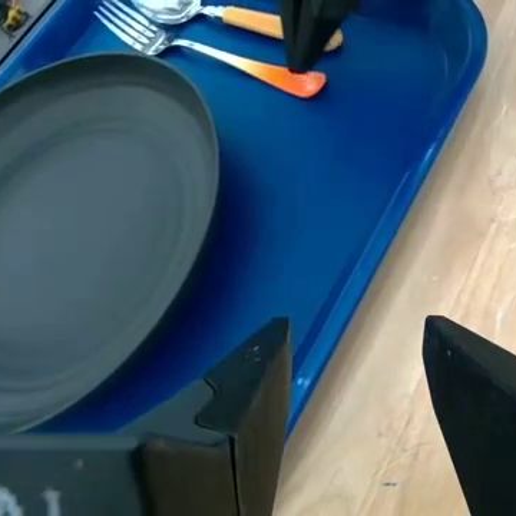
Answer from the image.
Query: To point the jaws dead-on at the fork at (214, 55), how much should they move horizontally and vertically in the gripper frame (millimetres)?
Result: left: 81, up: 83
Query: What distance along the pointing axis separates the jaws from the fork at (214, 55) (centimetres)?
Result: 26.9
